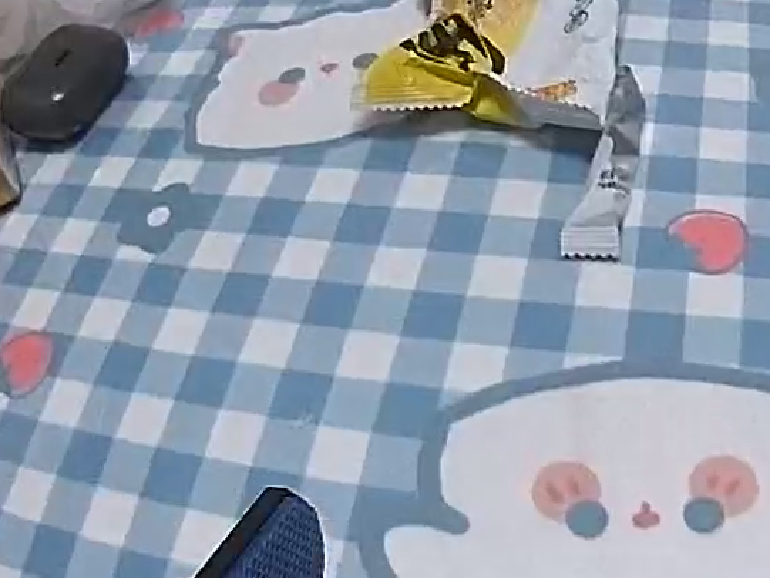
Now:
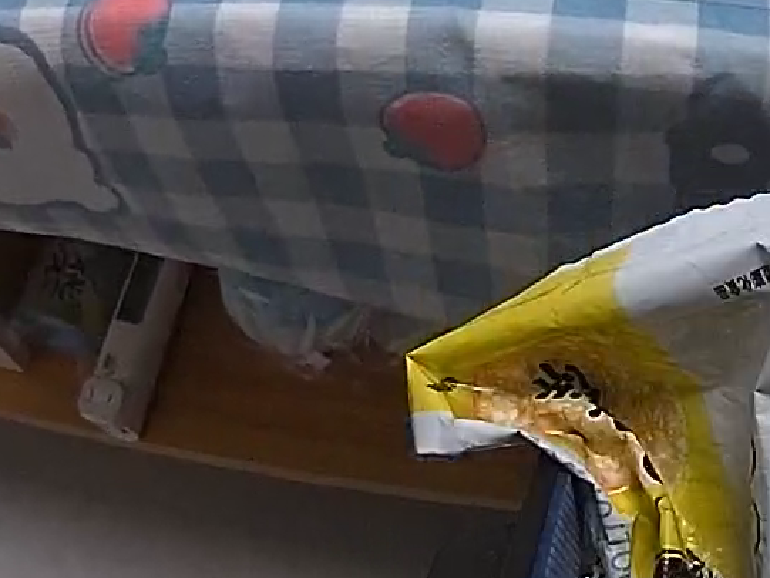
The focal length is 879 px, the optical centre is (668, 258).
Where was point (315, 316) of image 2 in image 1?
out of view
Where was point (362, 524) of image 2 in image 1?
out of view
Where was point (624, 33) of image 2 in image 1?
out of view
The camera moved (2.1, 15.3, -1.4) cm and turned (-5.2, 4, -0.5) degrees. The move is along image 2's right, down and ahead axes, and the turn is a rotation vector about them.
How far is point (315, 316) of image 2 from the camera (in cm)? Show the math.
Same point in image 1: out of view, so can't triangulate
Depth ≈ 39.8 cm
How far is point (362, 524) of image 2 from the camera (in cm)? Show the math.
Same point in image 1: out of view, so can't triangulate
Depth ≈ 55.2 cm
